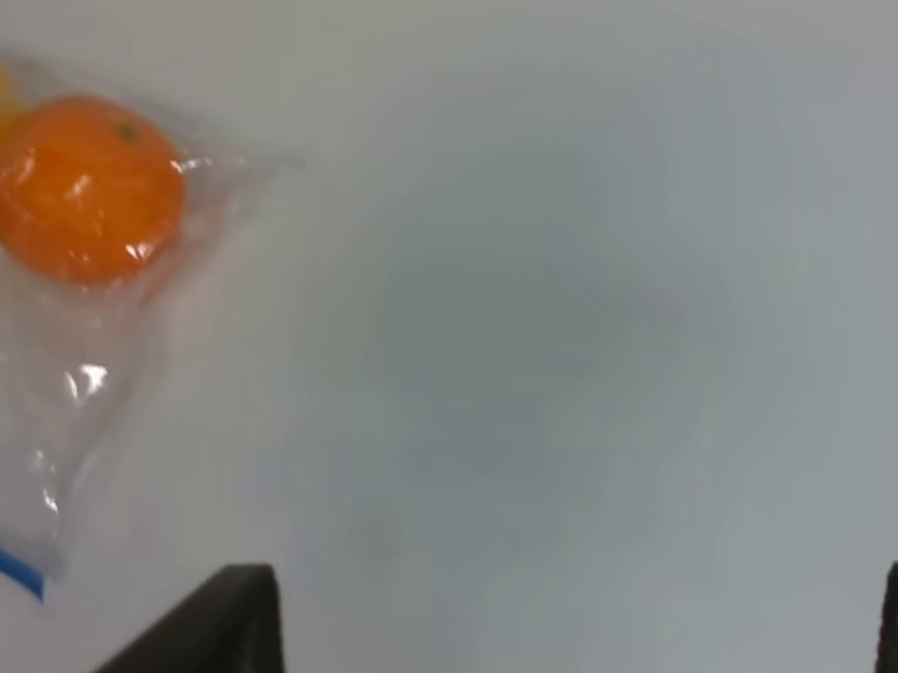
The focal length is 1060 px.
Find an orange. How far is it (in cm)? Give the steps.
Location: (84, 184)
Edges: (39, 273), (131, 112)
Size in the image = sqrt((131 - 39)^2 + (273 - 112)^2) = 185 px
True size ≈ 7.5 cm
Depth = focal length * true size / size in the image = 1060 * 7.5 / 185 = 43.0 cm
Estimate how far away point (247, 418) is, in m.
0.43
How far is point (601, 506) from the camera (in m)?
0.42
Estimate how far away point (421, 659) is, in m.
0.39
